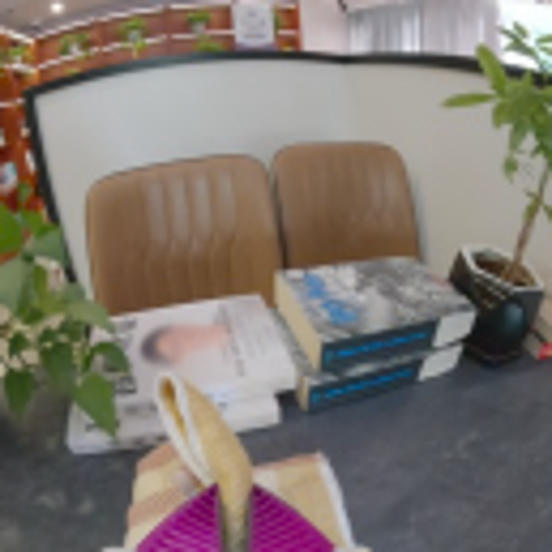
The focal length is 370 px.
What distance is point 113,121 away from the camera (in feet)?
3.745

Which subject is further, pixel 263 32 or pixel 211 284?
pixel 263 32

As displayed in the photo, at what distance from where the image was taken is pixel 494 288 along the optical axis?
0.395m

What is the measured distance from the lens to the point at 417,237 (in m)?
1.065

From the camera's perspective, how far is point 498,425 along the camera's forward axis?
346 millimetres

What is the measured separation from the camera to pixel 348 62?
49.61 inches

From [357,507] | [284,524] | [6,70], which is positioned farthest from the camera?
[6,70]

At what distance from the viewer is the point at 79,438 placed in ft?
1.000

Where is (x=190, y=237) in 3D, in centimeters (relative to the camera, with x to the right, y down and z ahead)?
(-18.5, -8.8, 80.9)

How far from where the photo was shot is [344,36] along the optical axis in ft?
13.223

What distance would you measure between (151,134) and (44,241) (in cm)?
104.9

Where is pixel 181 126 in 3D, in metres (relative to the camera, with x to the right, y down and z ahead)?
(-0.313, -0.546, 1.233)

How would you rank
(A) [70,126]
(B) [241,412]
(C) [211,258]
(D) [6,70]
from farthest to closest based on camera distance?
(D) [6,70], (A) [70,126], (C) [211,258], (B) [241,412]

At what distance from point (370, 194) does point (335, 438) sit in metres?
0.811

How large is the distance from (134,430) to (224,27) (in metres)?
4.774

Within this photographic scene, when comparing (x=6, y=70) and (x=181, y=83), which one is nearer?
(x=181, y=83)

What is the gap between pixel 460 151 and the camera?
88.7cm

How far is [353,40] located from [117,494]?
16.427 ft

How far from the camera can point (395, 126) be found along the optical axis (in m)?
1.129

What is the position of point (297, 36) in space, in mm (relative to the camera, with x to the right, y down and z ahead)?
(375, -3059, 3985)

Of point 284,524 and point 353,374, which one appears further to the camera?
point 353,374

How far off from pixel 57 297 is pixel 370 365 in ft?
1.035

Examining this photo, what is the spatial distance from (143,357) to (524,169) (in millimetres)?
860
